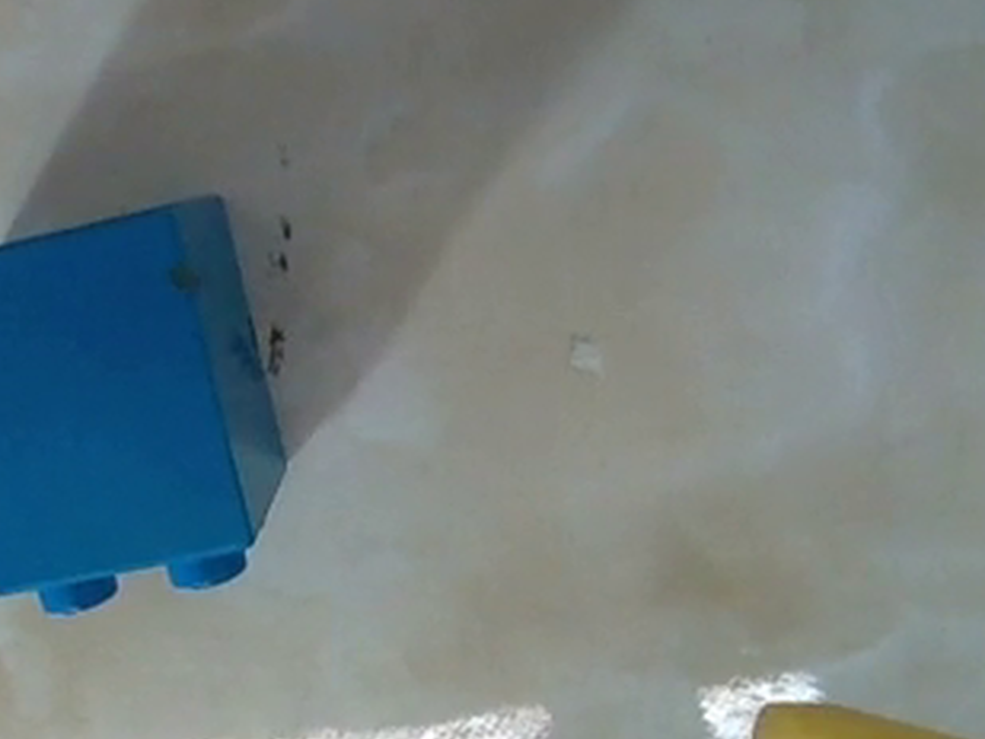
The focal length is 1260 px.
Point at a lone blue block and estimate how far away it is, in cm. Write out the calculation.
Location: (100, 402)
Edges: (61, 232), (143, 569)
Apparent size = sqrt((143 - 61)^2 + (569 - 232)^2) = 347 px
Physical size: about 3.9 cm
Depth = focal length * physical size / apparent size = 1260 * 3.9 / 347 = 14.2 cm
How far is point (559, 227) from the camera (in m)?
0.162
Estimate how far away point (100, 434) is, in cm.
13.9
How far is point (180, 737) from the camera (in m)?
0.176
